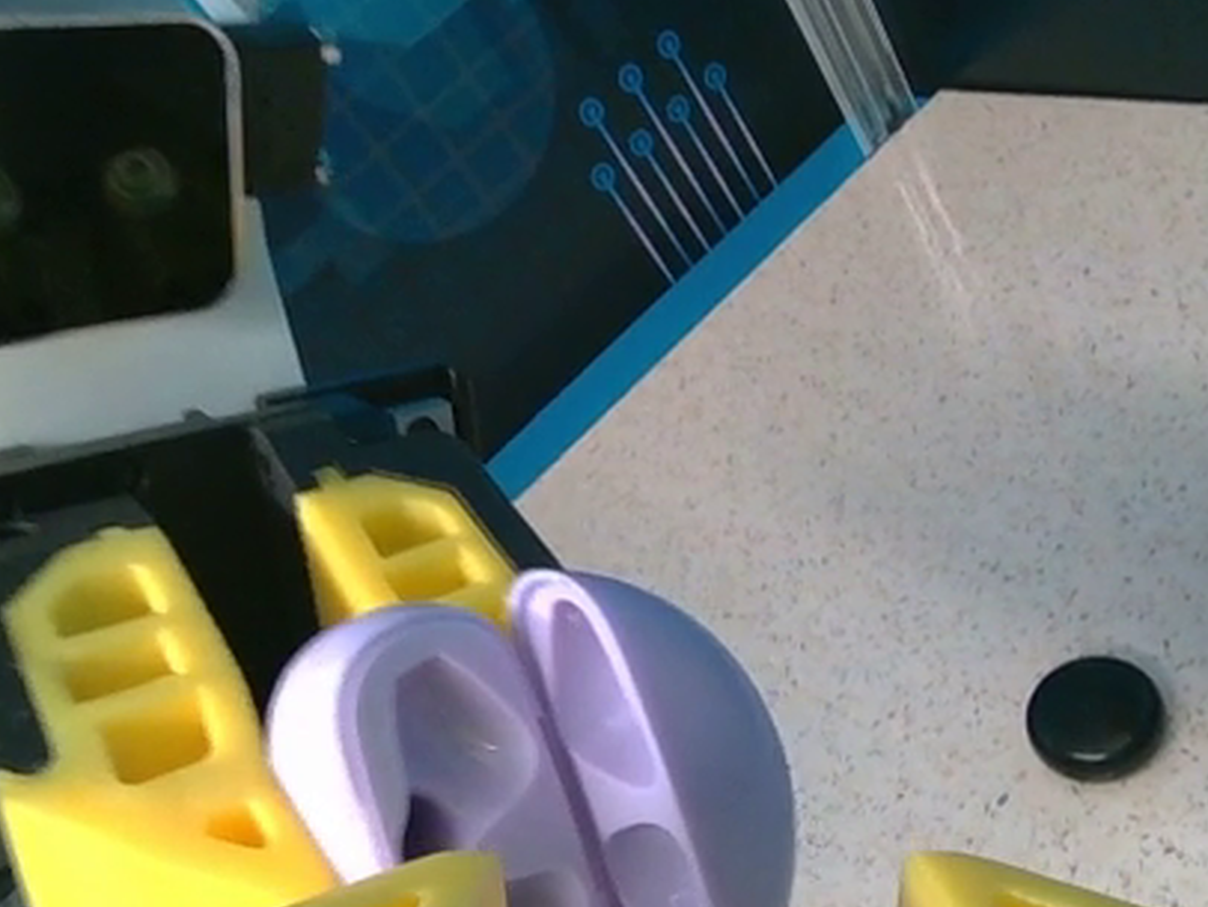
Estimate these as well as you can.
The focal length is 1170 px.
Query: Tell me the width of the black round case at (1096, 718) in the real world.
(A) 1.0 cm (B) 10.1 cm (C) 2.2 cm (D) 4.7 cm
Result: (D)
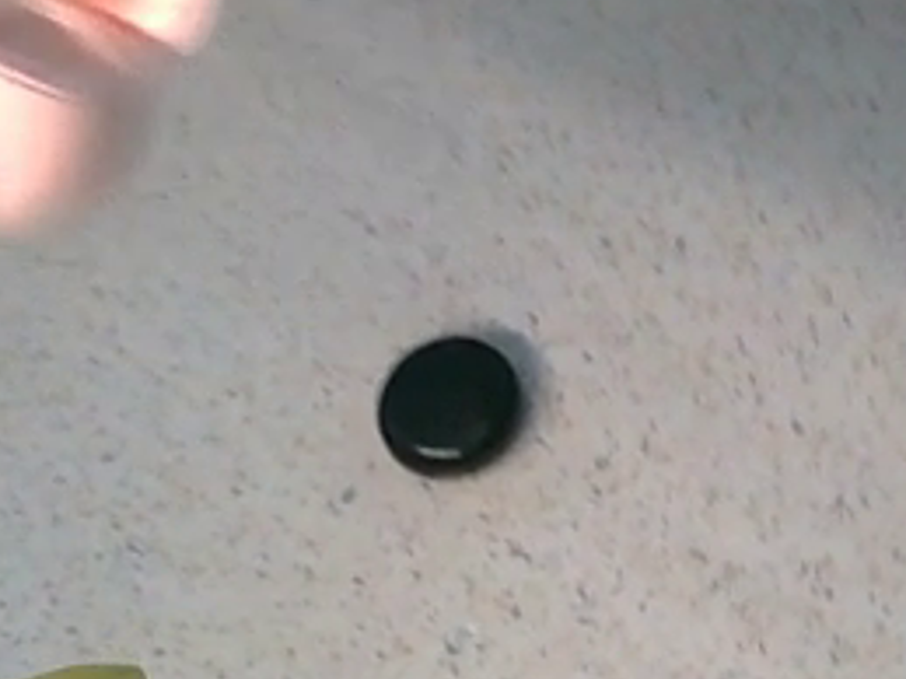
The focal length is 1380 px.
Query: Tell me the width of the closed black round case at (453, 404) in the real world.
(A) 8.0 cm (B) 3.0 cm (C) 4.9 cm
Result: (C)
